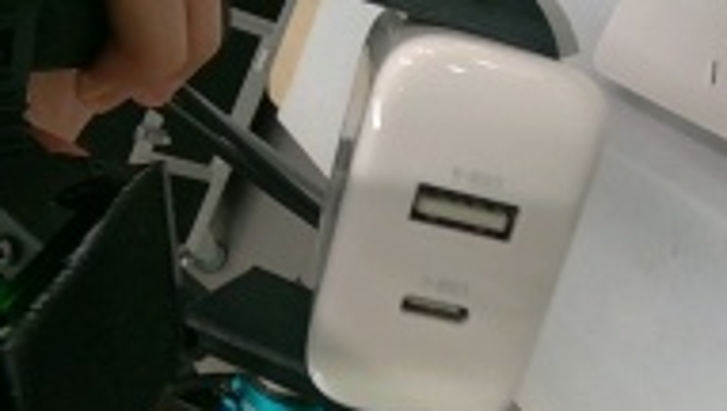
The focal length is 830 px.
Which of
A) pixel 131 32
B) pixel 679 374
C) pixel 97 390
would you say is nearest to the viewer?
pixel 97 390

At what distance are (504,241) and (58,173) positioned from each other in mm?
86

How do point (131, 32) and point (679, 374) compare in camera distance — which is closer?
point (131, 32)

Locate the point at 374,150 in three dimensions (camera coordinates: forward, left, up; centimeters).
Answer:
(9.2, -0.1, 0.6)

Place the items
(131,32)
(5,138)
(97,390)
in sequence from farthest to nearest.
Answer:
(131,32) → (5,138) → (97,390)

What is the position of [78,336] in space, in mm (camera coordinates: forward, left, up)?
(77, 26, -12)

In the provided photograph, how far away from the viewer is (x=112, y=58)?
174 millimetres

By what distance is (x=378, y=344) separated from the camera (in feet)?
0.326

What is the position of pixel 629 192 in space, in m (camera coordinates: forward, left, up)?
(0.310, -0.101, 0.005)

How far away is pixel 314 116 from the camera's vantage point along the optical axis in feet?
1.806

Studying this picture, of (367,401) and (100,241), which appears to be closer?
(100,241)

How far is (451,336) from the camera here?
0.098 meters

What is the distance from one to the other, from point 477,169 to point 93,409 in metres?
0.047

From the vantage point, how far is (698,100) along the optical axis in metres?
0.255

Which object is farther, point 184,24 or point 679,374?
point 679,374

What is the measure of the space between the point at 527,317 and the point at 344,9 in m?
0.474

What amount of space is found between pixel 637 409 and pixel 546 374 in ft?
0.150

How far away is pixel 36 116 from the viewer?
0.176 m

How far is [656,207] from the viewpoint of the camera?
0.974 feet

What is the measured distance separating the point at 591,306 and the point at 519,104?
0.240 meters

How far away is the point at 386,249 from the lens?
95 mm

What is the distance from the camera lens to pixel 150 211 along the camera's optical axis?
0.095 meters
